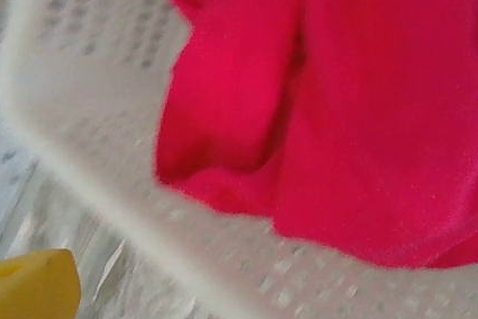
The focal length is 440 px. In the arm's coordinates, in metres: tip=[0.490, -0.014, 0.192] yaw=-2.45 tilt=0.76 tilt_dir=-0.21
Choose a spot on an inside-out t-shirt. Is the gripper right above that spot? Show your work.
Inside-out t-shirt: at (367, 56)
Where the gripper would land: (384, 224)
Offset right in the picture: about 0.004 m
Offset up in the picture: about 0.055 m
Picture right, in the arm's axes = (cos(yaw), sin(yaw)) = (cos(-2.45), sin(-2.45)) = (-0.770, -0.638)
Picture up, in the arm's axes = (-sin(yaw), cos(yaw)) = (0.638, -0.770)
Move = offset right * picture right + offset up * picture up = 0.004 * (-0.770, -0.638) + 0.055 * (0.638, -0.770) = (0.032, -0.045) m
Target = tip + move = (0.490, -0.014) + (0.032, -0.045) = (0.522, -0.059) m
Distance to move = sqrt(0.032^2 + (-0.045)^2) = 0.055 m
Lined up (within 0.02 m)? 0.055 >= 0.02, so no
